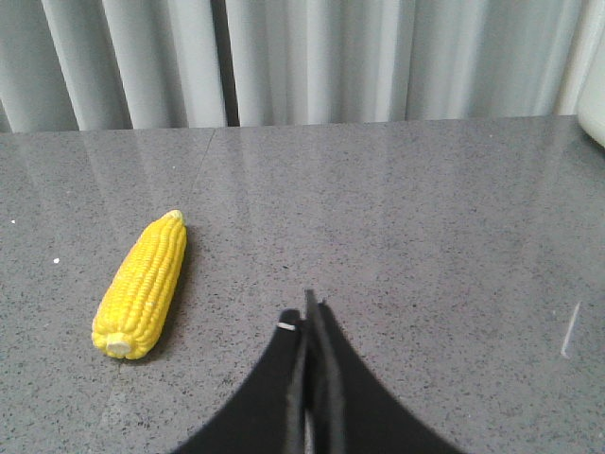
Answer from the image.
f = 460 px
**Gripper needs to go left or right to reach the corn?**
Left.

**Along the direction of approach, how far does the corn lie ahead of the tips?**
20.2 cm.

